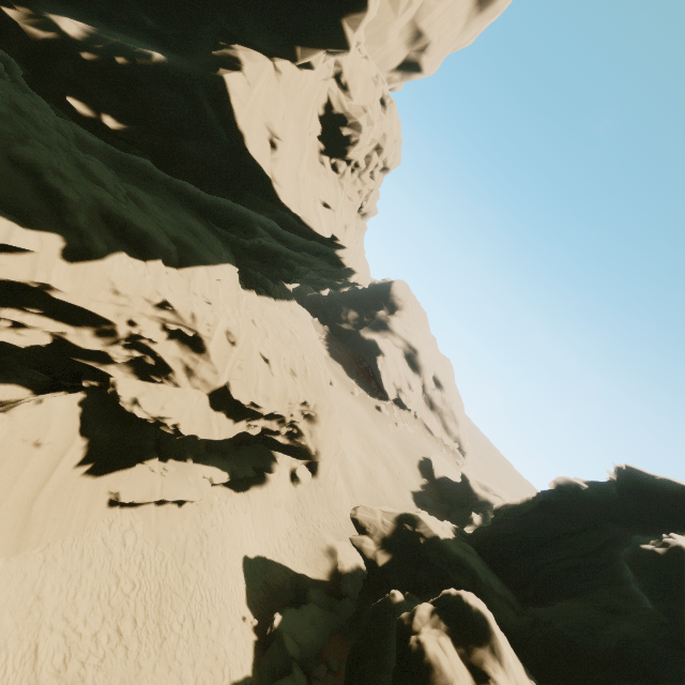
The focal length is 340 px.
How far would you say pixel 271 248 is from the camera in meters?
27.6

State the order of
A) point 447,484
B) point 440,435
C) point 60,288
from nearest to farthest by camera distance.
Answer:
point 60,288
point 447,484
point 440,435

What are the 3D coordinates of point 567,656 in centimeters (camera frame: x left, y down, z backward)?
(-774, 1079, -1177)

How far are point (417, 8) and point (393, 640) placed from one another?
32805mm

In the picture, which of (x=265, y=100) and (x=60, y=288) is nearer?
(x=60, y=288)

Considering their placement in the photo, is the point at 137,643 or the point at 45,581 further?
the point at 137,643

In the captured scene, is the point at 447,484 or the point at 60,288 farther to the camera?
the point at 447,484

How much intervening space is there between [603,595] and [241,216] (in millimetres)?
26017

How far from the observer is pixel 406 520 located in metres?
19.5

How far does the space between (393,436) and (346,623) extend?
120ft

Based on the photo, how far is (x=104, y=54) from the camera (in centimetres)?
998

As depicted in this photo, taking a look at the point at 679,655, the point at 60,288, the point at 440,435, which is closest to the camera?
the point at 60,288

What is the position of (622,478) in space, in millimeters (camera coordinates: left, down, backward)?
(-15629, 7620, -19125)

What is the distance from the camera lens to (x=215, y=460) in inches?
749

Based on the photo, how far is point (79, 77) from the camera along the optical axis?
9531 millimetres

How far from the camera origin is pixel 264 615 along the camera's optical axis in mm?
15844

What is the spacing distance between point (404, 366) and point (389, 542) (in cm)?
4907

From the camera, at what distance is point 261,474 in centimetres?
2270

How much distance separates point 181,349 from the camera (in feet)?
46.3

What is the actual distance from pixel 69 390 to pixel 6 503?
3743mm

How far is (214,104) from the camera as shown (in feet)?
36.0

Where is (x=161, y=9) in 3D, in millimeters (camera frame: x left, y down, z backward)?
(6381, -11727, -12047)

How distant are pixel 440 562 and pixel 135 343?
17217 mm
